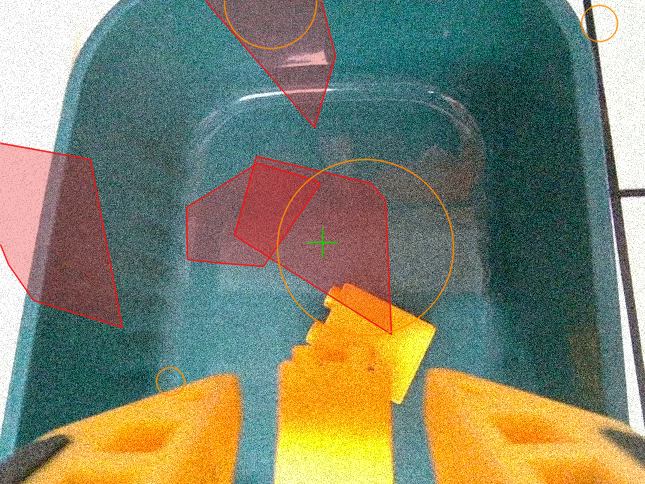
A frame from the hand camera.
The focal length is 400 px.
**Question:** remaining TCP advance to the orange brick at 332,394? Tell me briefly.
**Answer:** 1.6 centimetres along the approach axis.

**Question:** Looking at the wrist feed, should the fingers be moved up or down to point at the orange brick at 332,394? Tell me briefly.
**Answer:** Down, toward the orange brick at 332,394.

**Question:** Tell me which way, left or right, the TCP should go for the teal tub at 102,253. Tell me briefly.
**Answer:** Hmm, left.

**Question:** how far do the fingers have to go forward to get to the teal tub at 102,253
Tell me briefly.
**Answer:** Close to 5.9 centimetres.

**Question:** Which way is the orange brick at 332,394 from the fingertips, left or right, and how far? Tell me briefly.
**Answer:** Something like 0.1 centimetres right.

